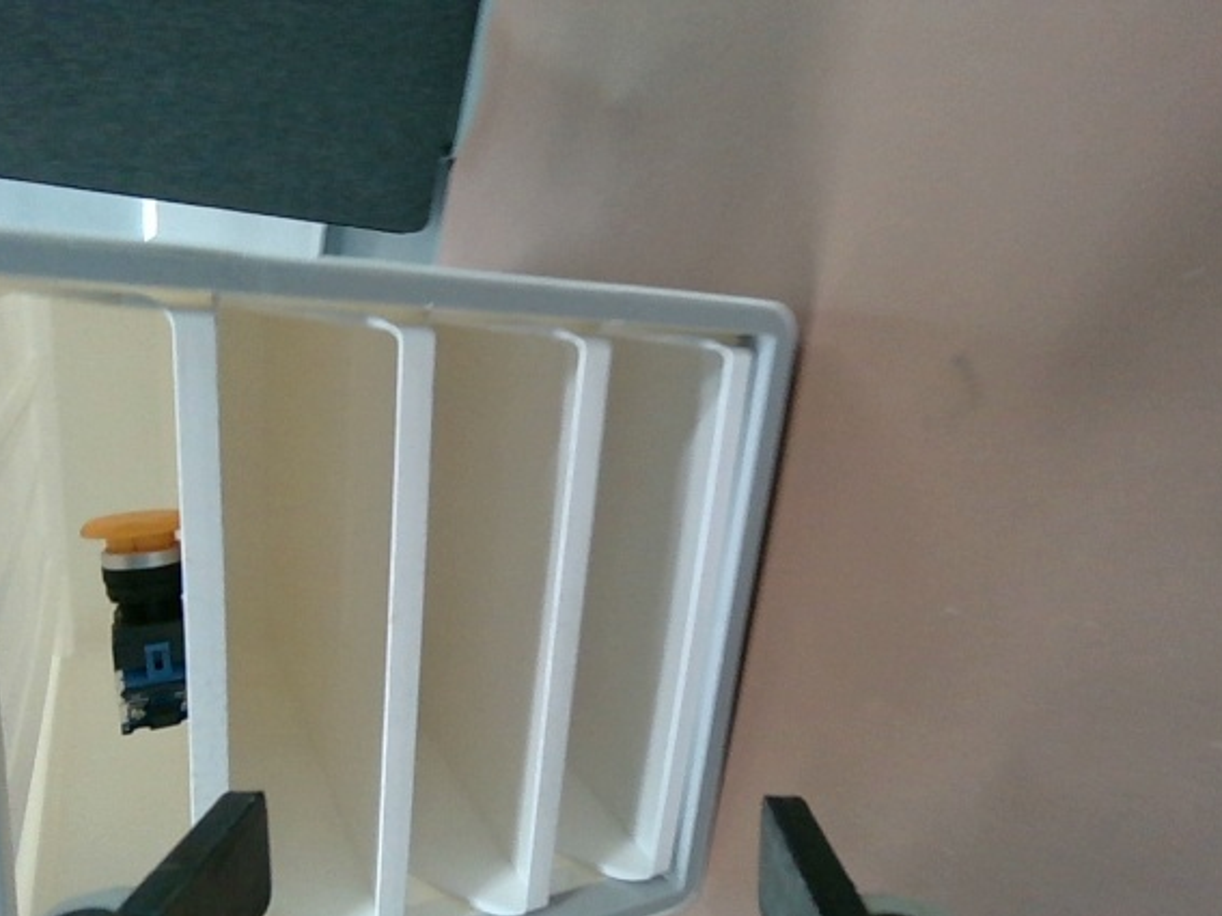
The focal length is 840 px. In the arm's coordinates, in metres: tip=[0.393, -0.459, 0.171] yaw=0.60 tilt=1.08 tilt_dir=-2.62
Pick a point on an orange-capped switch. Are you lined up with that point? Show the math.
Orange-capped switch: at (139, 621)
Going straight down, the gripper lands at: (1052, 720)
Gap right in the image ≈ -0.182 m
Gap up in the image ≈ 0.029 m
Image right, in the arm's axes = (cos(yaw), sin(yaw)) = (cos(0.60), sin(0.60)) = (0.825, 0.565)
Image up, in the arm's axes = (-sin(yaw), cos(yaw)) = (-0.565, 0.825)
Move = gap right · image right + gap up · image up = -0.182 · (0.825, 0.565) + 0.029 · (-0.565, 0.825) = (-0.167, -0.079) m
New position = tip + move = (0.393, -0.459) + (-0.167, -0.079) = (0.226, -0.538) m
Length of the move = √((-0.167)² + (-0.079)²) = 0.185 m
Lined up (within 0.02 m)? 0.185 ≥ 0.02, so no
